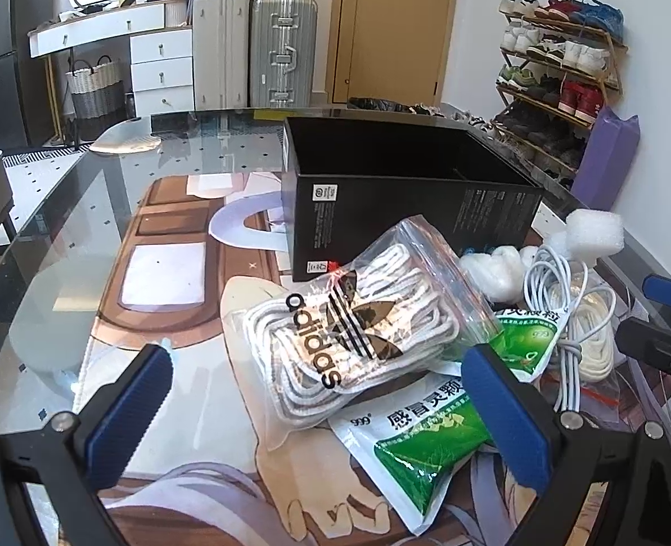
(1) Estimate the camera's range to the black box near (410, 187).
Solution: I'd say 7.5 inches.
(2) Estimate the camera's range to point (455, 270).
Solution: I'd say 6.8 inches.
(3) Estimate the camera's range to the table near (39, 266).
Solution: I'd say 7.8 inches.
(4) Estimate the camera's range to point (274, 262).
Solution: I'd say 9.2 inches.
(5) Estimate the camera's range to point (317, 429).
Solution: I'd say 5.9 inches.
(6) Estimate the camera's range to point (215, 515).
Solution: I'd say 4.3 inches.
